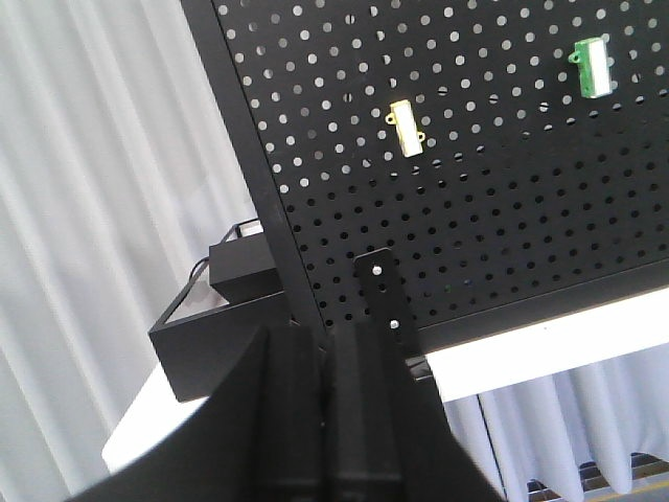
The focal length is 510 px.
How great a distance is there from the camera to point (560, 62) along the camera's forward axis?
0.352 metres

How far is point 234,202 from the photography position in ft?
3.941

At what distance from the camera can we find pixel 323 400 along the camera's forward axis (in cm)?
8.9

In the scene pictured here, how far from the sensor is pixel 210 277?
17.55 inches

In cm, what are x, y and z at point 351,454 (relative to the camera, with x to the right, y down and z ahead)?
(0.4, 3.2, 7.3)

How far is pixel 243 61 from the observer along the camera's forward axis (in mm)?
355

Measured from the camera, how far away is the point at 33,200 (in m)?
1.134

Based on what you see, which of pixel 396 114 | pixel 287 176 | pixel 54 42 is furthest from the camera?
pixel 54 42

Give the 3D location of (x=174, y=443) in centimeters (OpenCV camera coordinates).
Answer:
(-2.0, 2.9, 6.9)

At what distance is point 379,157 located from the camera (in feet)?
1.214

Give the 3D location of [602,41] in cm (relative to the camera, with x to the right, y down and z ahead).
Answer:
(17.8, -11.9, 33.3)

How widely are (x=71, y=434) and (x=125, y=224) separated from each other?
21.37 inches

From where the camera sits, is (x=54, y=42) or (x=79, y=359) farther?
(x=79, y=359)

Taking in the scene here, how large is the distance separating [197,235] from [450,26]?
0.882 m

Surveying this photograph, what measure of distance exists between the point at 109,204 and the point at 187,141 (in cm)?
21.5

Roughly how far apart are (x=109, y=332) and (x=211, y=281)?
35.46 inches

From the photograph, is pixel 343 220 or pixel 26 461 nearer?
pixel 343 220

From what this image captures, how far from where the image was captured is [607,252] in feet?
1.268

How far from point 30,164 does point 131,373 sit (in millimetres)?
531

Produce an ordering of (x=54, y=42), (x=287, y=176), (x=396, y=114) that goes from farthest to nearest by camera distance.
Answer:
(x=54, y=42) > (x=287, y=176) > (x=396, y=114)

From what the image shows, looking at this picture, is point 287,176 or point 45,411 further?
point 45,411

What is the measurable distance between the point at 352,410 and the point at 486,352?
343 millimetres

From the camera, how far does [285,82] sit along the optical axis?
357 millimetres
